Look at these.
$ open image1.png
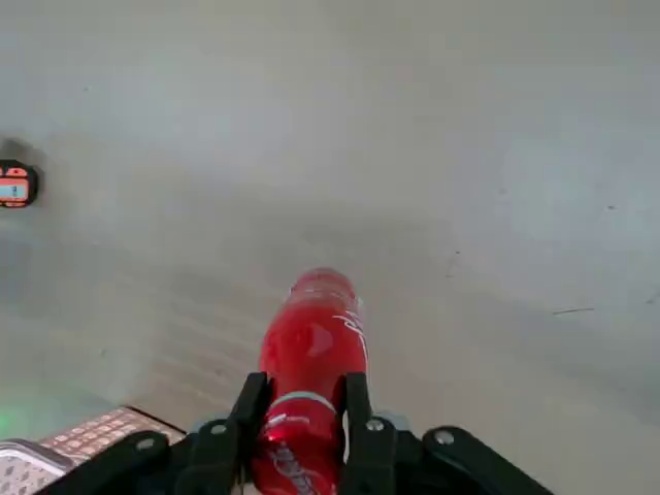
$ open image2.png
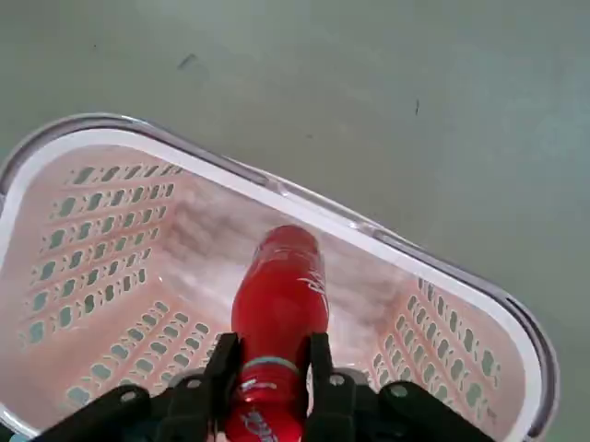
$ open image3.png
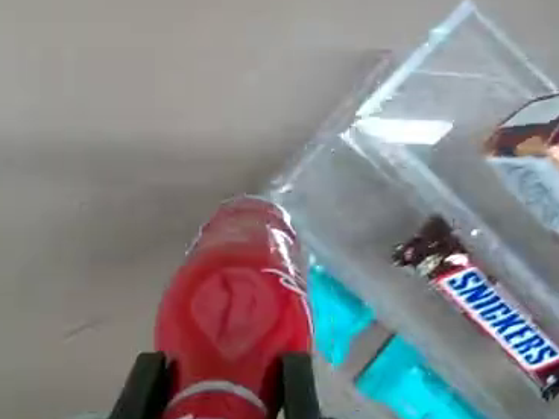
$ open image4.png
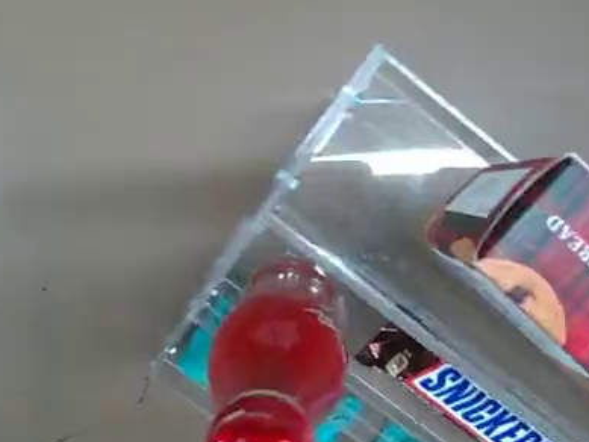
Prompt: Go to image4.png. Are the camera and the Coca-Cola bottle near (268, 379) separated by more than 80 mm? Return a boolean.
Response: True

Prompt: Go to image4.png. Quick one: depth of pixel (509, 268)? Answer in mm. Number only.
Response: 158

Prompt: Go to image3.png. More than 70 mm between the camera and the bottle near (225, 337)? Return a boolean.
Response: True

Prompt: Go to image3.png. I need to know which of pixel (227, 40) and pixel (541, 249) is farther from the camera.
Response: pixel (227, 40)

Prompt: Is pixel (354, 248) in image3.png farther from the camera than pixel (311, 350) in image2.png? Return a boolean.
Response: True

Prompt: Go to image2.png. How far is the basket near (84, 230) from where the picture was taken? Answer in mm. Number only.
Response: 231

